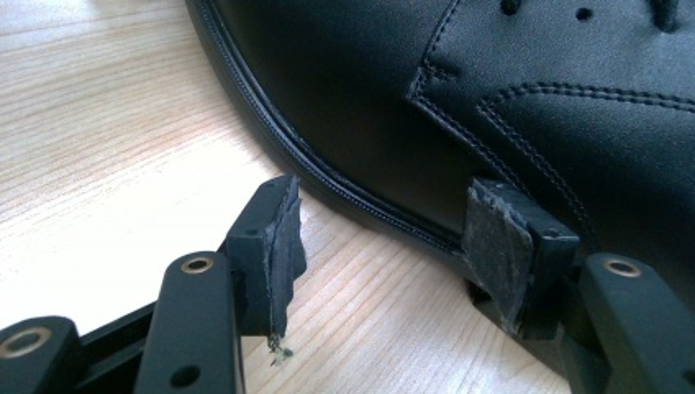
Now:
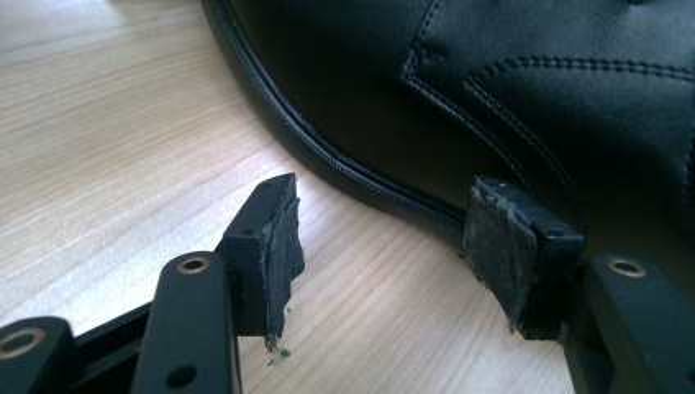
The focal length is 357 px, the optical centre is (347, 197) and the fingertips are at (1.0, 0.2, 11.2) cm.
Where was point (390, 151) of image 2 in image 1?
[389, 173]
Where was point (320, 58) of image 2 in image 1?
[317, 69]
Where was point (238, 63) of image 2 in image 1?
[225, 68]
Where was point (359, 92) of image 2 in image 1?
[359, 109]
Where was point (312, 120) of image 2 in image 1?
[305, 135]
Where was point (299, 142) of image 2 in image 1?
[290, 157]
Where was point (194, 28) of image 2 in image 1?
[176, 26]
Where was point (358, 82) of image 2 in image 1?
[358, 98]
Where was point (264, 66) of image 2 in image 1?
[254, 73]
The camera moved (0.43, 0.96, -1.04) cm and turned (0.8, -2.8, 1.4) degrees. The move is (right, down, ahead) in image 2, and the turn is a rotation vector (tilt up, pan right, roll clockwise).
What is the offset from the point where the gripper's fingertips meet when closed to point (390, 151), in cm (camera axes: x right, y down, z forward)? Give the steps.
Match in image 1: (389, 173)
Lens distortion: small
With the camera's turn undone = (389, 173) rotated by (-0.8, 2.8, -1.4) degrees = (406, 177)
Parallax in y = 177 - 151 = 26 px
Pixels from centre = 177 - 197 = -20 px
Depth = (focal length · move down - pixels from centre · move ahead) / parallax = (357 · 0.96 - (-20) · (-1.04)) / 26 = (342.72 - 20.8) / 26 = 321.92 / 26 = 12.4 cm
Right of the camera = (x - centre x) · depth / focal length = (390 - 347) · 12.4 / 357 = 1.5 cm
Down from the camera = (y - centre y) · depth / focal length = (151 - 197) · 12.4 / 357 = -1.6 cm
Offset = (right, down, depth) - fingertips = (1.5, -1.6, 12.4) - (1.0, 0.2, 11.2) = (0.5, -1.8, 1.2) cm
Between the fingers? no
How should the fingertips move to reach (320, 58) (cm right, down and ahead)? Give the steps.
Match in image 1: (317, 69)
Lens distortion: small
With the camera's turn undone = (317, 69) rotated by (-0.8, 2.8, -1.4) degrees = (332, 76)
Parallax in y = 76 - 58 = 18 px
Pixels from centre = 76 - 197 = -121 px
Depth = (focal length · move down - pixels from centre · move ahead) / parallax = (357 · 0.96 - (-121) · (-1.04)) / 18 = (342.72 - 125.84) / 18 = 216.88 / 18 = 12.0 cm
Right of the camera = (x - centre x) · depth / focal length = (320 - 347) · 12.0 / 357 = -0.9 cm
Down from the camera = (y - centre y) · depth / focal length = (58 - 197) · 12.0 / 357 = -4.7 cm
Offset = (right, down, depth) - fingertips = (-0.9, -4.7, 12.0) - (1.0, 0.2, 11.2) = (-1.9, -4.9, 0.8) cm
Between the fingers? no
